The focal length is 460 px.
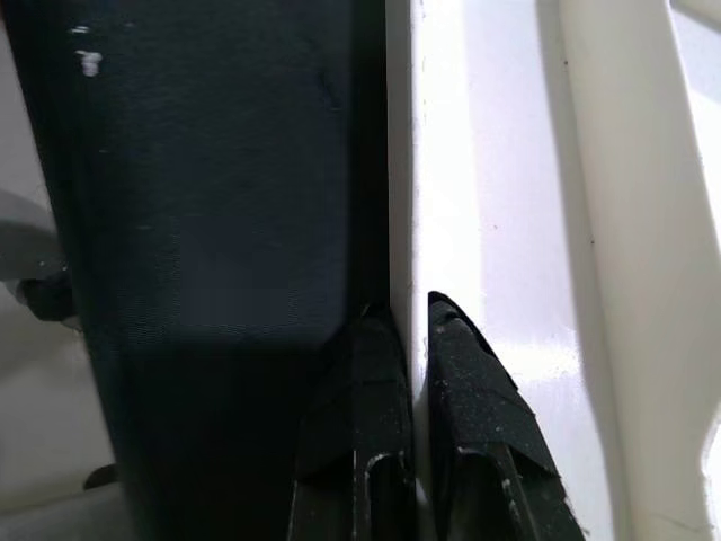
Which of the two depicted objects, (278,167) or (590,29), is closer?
(278,167)

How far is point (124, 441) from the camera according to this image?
3.65 inches

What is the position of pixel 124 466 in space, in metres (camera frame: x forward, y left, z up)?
(0.093, 0.048, -0.041)

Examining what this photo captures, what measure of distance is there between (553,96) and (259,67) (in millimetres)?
107

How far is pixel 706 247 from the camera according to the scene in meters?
0.125

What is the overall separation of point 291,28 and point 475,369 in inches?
4.28

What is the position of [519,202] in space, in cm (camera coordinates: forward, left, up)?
(14.6, -5.2, 2.0)

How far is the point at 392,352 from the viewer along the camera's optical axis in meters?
0.075

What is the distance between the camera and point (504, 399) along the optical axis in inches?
2.61

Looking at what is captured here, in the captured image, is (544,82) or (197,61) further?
(544,82)

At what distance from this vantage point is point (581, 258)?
0.490ft

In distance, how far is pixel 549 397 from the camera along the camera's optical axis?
0.129m

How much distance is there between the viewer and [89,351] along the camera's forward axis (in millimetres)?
98

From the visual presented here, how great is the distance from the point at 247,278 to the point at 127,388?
0.110ft

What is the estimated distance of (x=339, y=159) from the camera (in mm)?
121

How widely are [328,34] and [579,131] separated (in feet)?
0.318

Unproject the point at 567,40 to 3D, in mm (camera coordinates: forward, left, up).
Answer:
(173, -80, 86)

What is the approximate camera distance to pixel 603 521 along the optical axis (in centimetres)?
12.2

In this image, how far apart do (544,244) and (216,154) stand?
0.335ft

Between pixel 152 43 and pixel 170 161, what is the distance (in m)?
0.035
